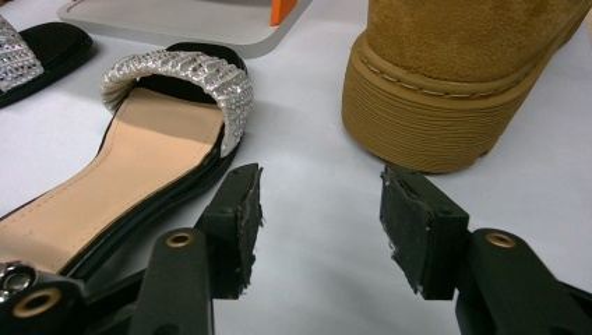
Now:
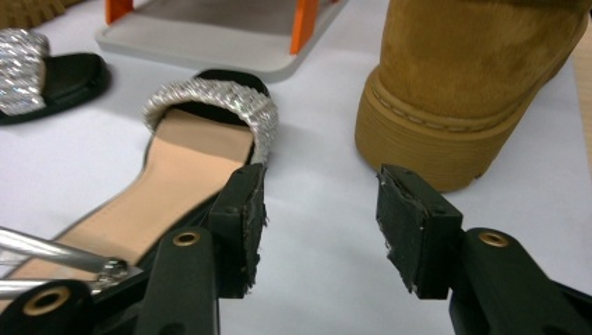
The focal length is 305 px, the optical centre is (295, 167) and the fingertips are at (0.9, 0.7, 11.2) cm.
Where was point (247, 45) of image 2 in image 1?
[224, 18]
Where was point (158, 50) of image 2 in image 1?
[125, 26]
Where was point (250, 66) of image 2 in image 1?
[226, 39]
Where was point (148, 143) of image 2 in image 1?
[108, 125]
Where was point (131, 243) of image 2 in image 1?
[65, 241]
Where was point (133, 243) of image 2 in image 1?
[67, 242]
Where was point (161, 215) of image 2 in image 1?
[108, 207]
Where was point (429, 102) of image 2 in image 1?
[426, 63]
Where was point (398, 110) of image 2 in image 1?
[389, 76]
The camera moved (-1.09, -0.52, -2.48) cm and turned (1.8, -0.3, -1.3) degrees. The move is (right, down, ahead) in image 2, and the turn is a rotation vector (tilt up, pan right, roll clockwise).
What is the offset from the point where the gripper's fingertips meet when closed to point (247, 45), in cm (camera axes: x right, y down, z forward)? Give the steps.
Match in image 1: (224, 18)
Lens distortion: small
With the camera's turn undone = (224, 18) rotated by (-1.8, 0.3, 1.3) degrees = (230, 28)
Shift in x = 230 − 247 = -17 px
Pixels from centre = 230 − 295 = -65 px
Depth = (focal length × move right − pixels from centre × move ahead) / shift = (305 × (-1.09) − (-65) × (-2.48)) / (-17) = (-332.45 − 161.2) / (-17) = -493.65 / (-17) = 29.0 cm
Right of the camera = (x − centre x) × depth / focal length = (247 − 295) × 29.0 / 305 = -4.6 cm
Down from the camera = (y − centre y) × depth / focal length = (45 − 167) × 29.0 / 305 = -11.6 cm
From the fingertips = (right, down, depth) − fingertips = (-4.6, -11.6, 29.0) − (0.9, 0.7, 11.2) = (-5.5, -12.3, 17.8) cm
Between the fingers? no
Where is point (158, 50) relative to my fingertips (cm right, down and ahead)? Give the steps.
Match in image 1: (125, 26)
Lens distortion: small
With the camera's turn undone = (125, 26) rotated by (-1.8, 0.3, 1.3) degrees = (133, 34)
Shift in x = 133 − 158 = -25 px
Pixels from centre = 133 − 295 = -162 px
Depth = (focal length × move right − pixels from centre × move ahead) / shift = (305 × (-1.09) − (-162) × (-2.48)) / (-25) = (-332.45 − 401.76) / (-25) = -734.21 / (-25) = 29.4 cm
Right of the camera = (x − centre x) × depth / focal length = (158 − 295) × 29.4 / 305 = -13.2 cm
Down from the camera = (y − centre y) × depth / focal length = (50 − 167) × 29.4 / 305 = -11.3 cm
From the fingertips = (right, down, depth) − fingertips = (-13.2, -11.3, 29.4) − (0.9, 0.7, 11.2) = (-14.1, -12.0, 18.2) cm
Between the fingers? no
